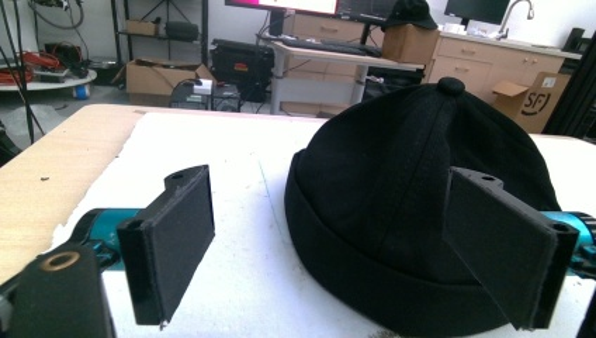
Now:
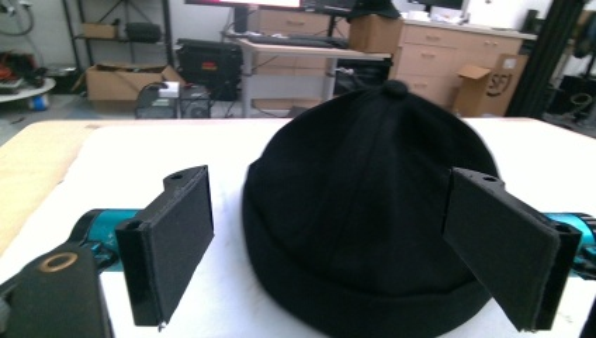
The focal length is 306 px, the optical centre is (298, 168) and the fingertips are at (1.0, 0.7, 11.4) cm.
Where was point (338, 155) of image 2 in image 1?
[390, 145]
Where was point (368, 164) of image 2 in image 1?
[423, 155]
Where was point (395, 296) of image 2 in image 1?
[444, 283]
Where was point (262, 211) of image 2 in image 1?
[310, 196]
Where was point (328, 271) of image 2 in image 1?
[378, 253]
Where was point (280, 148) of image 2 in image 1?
[328, 139]
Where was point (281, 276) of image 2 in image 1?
[328, 257]
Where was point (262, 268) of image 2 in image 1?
[305, 250]
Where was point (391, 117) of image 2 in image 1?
[446, 113]
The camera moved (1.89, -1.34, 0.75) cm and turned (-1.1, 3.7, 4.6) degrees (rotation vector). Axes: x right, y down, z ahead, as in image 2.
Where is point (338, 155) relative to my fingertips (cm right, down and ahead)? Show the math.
Same point in image 1: (390, 145)
Lens distortion: small
Without the rotation = (390, 145) rotated by (1.1, -3.7, -4.6) degrees = (367, 133)
Parallax in x = 367 - 338 = 29 px
Pixels from centre = 367 - 298 = 69 px
Depth = (focal length × move right - pixels from centre × move ahead) / parallax = (306 × 1.89 - 69 × 0.75) / 29 = (578.34 - 51.75) / 29 = 526.59 / 29 = 18.2 cm
Right of the camera = (x - centre x) × depth / focal length = (338 - 298) × 18.2 / 306 = 2.4 cm
Down from the camera = (y - centre y) × depth / focal length = (155 - 168) × 18.2 / 306 = -0.8 cm
From the fingertips = (right, down, depth) - fingertips = (2.4, -0.8, 18.2) - (1.0, 0.7, 11.4) = (1.4, -1.5, 6.8) cm
Between the fingers? no
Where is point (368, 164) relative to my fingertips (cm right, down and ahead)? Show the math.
Same point in image 1: (423, 155)
Lens distortion: small
Without the rotation = (423, 155) rotated by (1.1, -3.7, -4.6) degrees = (399, 141)
Parallax in x = 399 - 368 = 31 px
Pixels from centre = 399 - 298 = 101 px
Depth = (focal length × move right - pixels from centre × move ahead) / parallax = (306 × 1.89 - 101 × 0.75) / 31 = (578.34 - 75.75) / 31 = 502.59 / 31 = 16.2 cm
Right of the camera = (x - centre x) × depth / focal length = (368 - 298) × 16.2 / 306 = 3.7 cm
Down from the camera = (y - centre y) × depth / focal length = (164 - 168) × 16.2 / 306 = -0.2 cm
From the fingertips = (right, down, depth) - fingertips = (3.7, -0.2, 16.2) - (1.0, 0.7, 11.4) = (2.7, -0.9, 4.8) cm
Between the fingers? no
